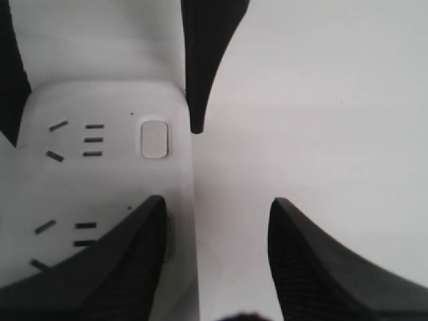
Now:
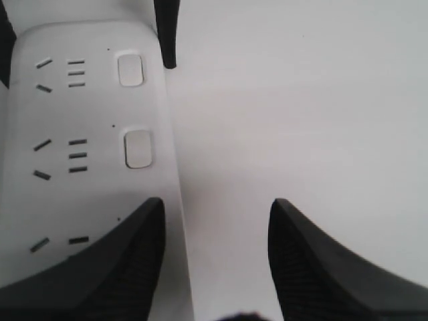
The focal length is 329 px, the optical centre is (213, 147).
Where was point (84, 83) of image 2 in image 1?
[101, 153]
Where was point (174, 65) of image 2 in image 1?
[202, 131]
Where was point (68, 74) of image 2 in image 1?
[84, 140]
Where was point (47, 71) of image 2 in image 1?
[61, 135]
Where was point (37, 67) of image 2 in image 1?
[50, 129]
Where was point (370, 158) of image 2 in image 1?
[415, 254]
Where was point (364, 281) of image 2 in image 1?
on the gripper
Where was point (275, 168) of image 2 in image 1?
hidden
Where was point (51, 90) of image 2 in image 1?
[62, 159]
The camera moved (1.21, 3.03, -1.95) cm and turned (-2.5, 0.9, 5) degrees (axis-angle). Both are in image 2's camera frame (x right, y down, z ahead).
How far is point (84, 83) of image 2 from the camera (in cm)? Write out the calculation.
Match in image 1: (101, 153)
Lens distortion: small
With the camera's turn undone = (101, 153) rotated by (2.5, -0.9, -5) degrees = (96, 149)
Shift in y = 149 - 83 = 66 px
Pixels from centre = 149 - 147 = 2 px
Depth = (focal length × move down - pixels from centre × move ahead) / shift = (329 × 3.03 - 2 × (-1.95)) / 66 = (996.87 - (-3.9)) / 66 = 1000.77 / 66 = 15.2 cm
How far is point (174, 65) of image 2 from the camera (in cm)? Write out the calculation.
Match in image 1: (202, 131)
Lens distortion: small
With the camera's turn undone = (202, 131) rotated by (2.5, -0.9, -5) degrees = (195, 118)
Shift in y = 118 - 65 = 53 px
Pixels from centre = 118 - 147 = -29 px
Depth = (focal length × move down - pixels from centre × move ahead) / shift = (329 × 3.03 - (-29) × (-1.95)) / 53 = (996.87 - 56.55) / 53 = 940.32 / 53 = 17.7 cm
